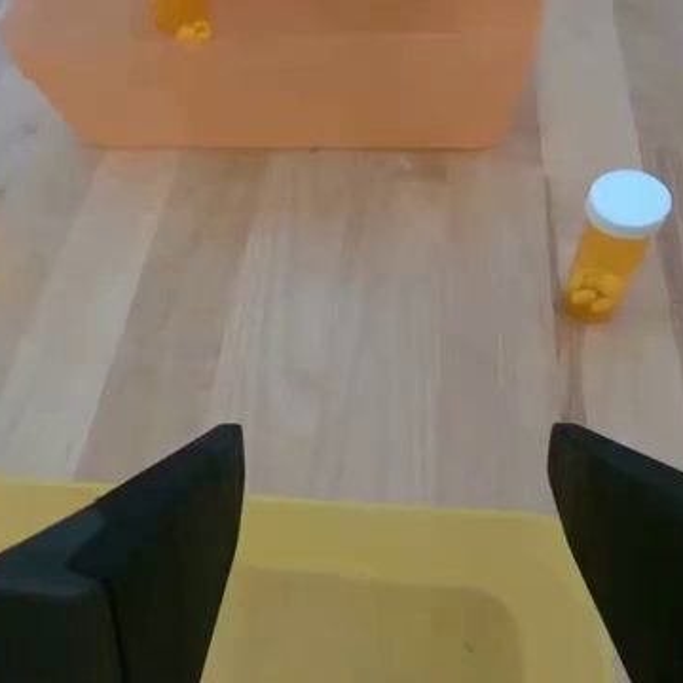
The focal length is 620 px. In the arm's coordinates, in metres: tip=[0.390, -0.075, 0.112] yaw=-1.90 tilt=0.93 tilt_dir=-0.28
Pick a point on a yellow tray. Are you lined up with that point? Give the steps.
Yellow tray: pixel (357, 568)
Spot straight below the gripper: (400, 594)
Offset right in the picture ≈ -0.015 m
Offset up in the picture ≈ 0.009 m
Picture right, in the arm's axes = (cos(yaw), sin(yaw)) = (cos(-1.90), sin(-1.90)) = (-0.323, -0.946)
Picture up, in the arm's axes = (-sin(yaw), cos(yaw)) = (0.946, -0.323)
Move = offset right · picture right + offset up · picture up = -0.015 · (-0.323, -0.946) + 0.009 · (0.946, -0.323) = (0.013, 0.011) m
Goal = tip + move = (0.390, -0.075) + (0.013, 0.011) = (0.403, -0.064) m
Distance to move = √(0.013² + 0.011²) = 0.017 m
Lined up (within 0.02 m)? 0.017 < 0.02, so yes
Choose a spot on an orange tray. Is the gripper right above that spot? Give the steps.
Orange tray: pixel (283, 86)
Spot straight below the gripper: (400, 594)
Offset right in the picture ≈ -0.044 m
Offset up in the picture ≈ 0.215 m
Picture right, in the arm's axes = (cos(yaw), sin(yaw)) = (cos(-1.90), sin(-1.90)) = (-0.323, -0.946)
Picture up, in the arm's axes = (-sin(yaw), cos(yaw)) = (0.946, -0.323)
Move = offset right · picture right + offset up · picture up = -0.044 · (-0.323, -0.946) + 0.215 · (0.946, -0.323) = (0.218, -0.028) m
Goal = tip + move = (0.390, -0.075) + (0.218, -0.028) = (0.608, -0.103) m
Distance to move = √(0.218² + (-0.028)²) = 0.220 m
Lined up (within 0.02 m)? 0.220 ≥ 0.02, so no
